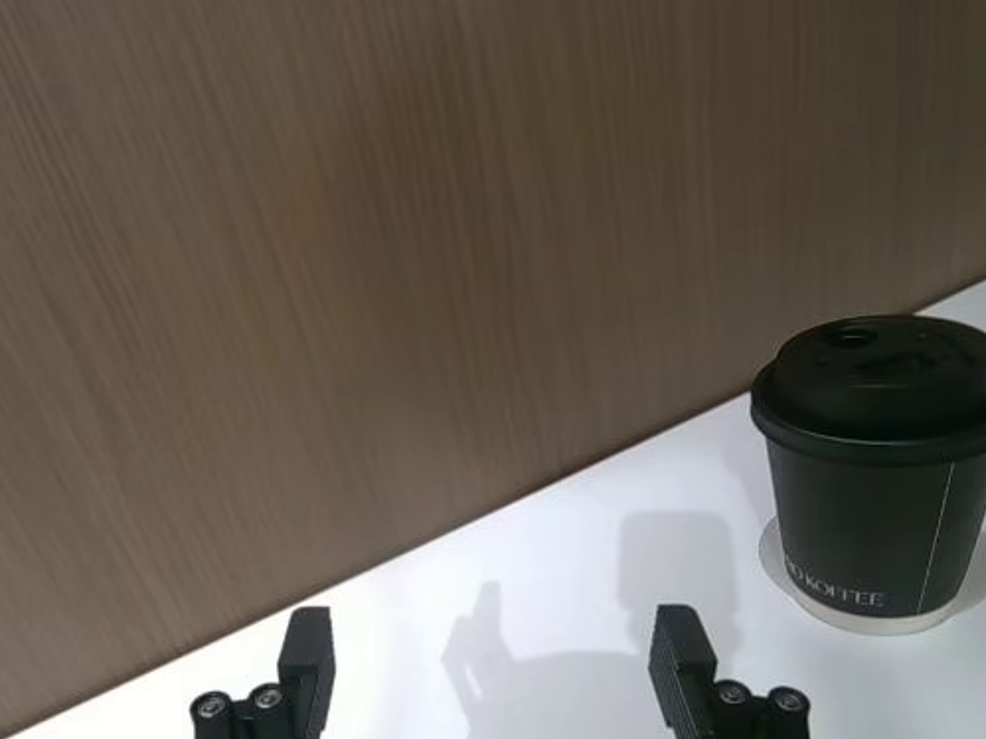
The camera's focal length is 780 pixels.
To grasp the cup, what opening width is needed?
8.2 cm

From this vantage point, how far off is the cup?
23.9 cm

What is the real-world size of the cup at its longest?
11.6 cm

